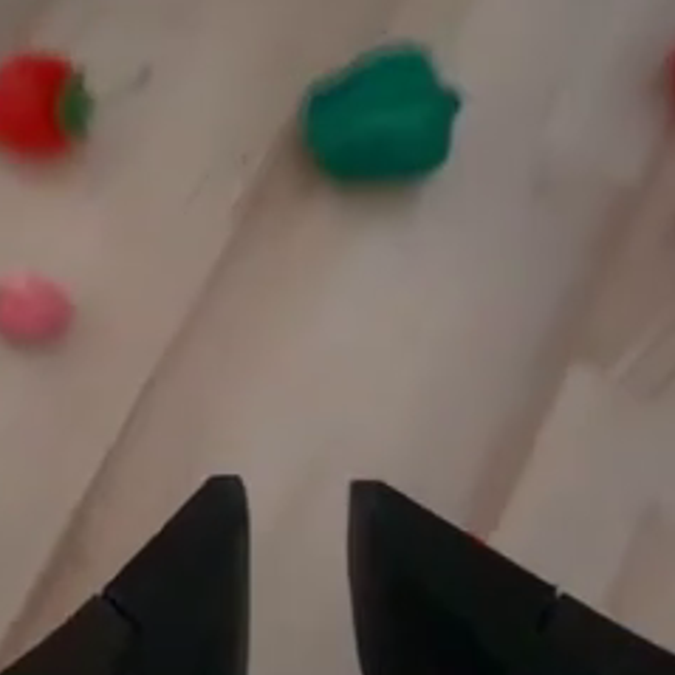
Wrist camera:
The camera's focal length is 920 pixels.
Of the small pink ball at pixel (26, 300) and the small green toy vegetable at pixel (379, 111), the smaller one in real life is the small pink ball.
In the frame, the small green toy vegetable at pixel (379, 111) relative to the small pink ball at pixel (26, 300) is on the right.
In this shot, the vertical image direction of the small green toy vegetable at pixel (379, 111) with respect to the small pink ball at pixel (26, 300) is up.
